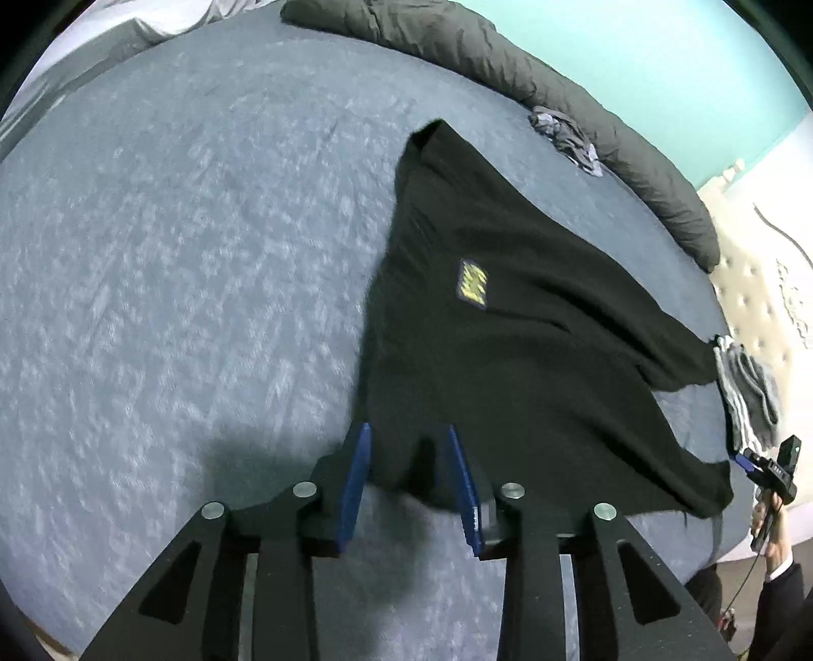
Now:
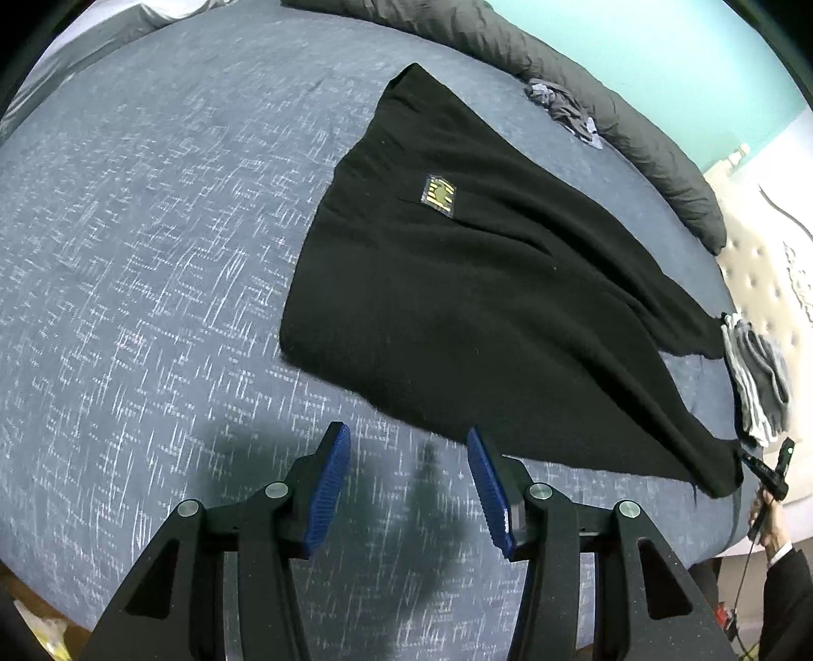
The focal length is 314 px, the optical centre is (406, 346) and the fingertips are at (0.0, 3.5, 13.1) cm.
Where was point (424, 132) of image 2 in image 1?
[455, 207]
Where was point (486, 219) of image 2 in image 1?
[514, 304]
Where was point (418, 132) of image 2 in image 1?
[449, 207]
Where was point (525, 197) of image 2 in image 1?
[547, 272]
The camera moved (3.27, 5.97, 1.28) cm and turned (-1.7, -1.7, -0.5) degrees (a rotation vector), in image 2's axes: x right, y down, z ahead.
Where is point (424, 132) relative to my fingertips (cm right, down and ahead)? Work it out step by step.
Match in image 1: (455, 207)
Lens distortion: too large to triangulate
Depth: about 23.8 cm
Right of the camera: about 1.6 cm
Down from the camera: about -19.6 cm
From the fingertips = (right, down, depth) - fingertips = (1.6, -19.6, 23.8) - (0.0, 3.5, 13.1) = (1.6, -23.1, 10.7) cm
Between the fingers? no
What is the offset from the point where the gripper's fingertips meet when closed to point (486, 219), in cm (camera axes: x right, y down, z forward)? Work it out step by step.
Match in image 1: (514, 304)
Lens distortion: too large to triangulate
Depth: about 22.5 cm
Right of the camera: about 6.2 cm
Down from the camera: about -10.0 cm
From the fingertips = (right, down, depth) - fingertips = (6.2, -10.0, 22.5) - (0.0, 3.5, 13.1) = (6.2, -13.5, 9.4) cm
Between the fingers? no
